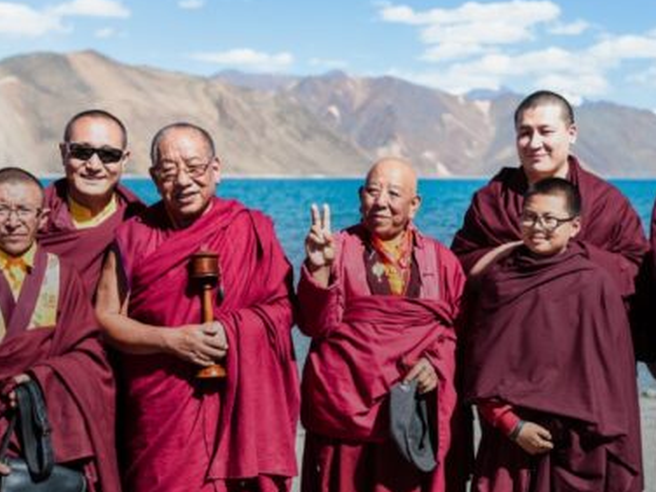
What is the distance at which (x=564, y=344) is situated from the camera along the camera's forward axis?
3.74 metres

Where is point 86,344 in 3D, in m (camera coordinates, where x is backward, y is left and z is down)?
(-3.79, 0.88, 0.36)

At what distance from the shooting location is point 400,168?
4029mm

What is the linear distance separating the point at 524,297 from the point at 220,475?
133cm

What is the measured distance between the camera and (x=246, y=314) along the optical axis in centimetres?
387

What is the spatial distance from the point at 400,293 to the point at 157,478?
46.5 inches

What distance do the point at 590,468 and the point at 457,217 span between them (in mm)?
47001

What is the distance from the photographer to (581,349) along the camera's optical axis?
3.73m

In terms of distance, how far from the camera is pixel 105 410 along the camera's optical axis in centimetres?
380

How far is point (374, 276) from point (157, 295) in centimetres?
86

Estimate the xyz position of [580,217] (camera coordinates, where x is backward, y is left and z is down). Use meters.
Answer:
(-3.95, -1.00, -0.12)

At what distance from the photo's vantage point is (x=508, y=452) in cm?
383

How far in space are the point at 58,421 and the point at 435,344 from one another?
1.45 m

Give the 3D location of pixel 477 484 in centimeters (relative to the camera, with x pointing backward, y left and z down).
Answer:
(-390, -59, 94)

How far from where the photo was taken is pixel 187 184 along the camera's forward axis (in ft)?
12.7

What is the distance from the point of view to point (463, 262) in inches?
171

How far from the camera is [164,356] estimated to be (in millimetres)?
3807

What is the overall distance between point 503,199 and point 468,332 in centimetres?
62
